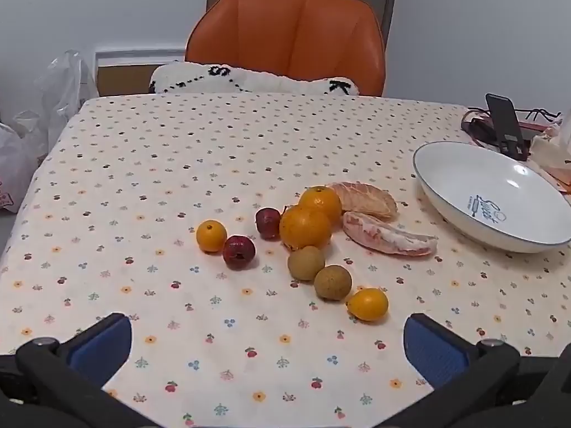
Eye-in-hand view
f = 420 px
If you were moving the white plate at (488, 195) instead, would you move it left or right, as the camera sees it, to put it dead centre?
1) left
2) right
1
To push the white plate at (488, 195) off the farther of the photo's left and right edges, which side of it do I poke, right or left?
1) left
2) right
2
